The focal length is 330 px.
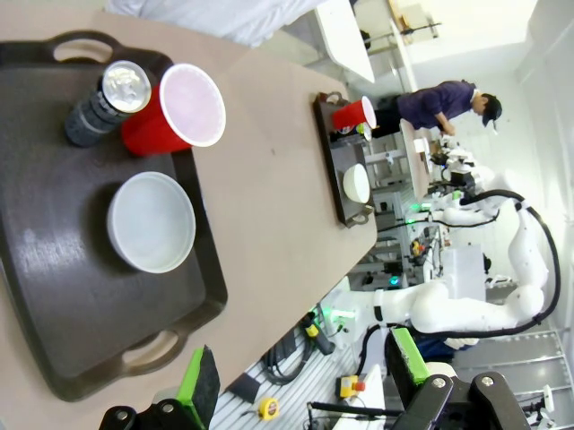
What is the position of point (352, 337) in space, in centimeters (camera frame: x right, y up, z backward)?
(23.4, -41.5, -108.5)

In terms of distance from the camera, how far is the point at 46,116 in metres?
0.275

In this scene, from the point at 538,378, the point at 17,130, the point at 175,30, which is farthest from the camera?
the point at 538,378

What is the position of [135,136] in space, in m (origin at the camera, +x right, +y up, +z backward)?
(-0.178, 0.099, -0.349)

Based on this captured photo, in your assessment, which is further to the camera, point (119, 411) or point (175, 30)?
point (175, 30)

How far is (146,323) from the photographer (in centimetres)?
36.5

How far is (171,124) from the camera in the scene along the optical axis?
0.314 m

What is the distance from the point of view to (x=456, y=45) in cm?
352.0

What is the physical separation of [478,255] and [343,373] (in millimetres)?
2140

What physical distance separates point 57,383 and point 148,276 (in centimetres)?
17.7

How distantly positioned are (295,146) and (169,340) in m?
0.516

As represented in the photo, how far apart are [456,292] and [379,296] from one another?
6.231 feet

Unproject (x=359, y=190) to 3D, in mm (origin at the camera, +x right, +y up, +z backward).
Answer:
(207, 85, -910)

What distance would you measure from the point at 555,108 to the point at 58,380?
4.867 metres

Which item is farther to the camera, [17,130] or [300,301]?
[300,301]

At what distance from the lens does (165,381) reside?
37.1 cm

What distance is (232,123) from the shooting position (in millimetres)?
557

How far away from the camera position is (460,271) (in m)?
2.572

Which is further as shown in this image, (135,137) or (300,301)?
(300,301)

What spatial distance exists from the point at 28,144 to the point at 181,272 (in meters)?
0.259

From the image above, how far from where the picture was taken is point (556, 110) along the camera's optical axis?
2962 millimetres

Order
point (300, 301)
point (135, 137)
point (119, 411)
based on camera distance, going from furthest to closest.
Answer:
point (300, 301)
point (135, 137)
point (119, 411)

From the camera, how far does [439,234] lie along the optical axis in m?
3.048
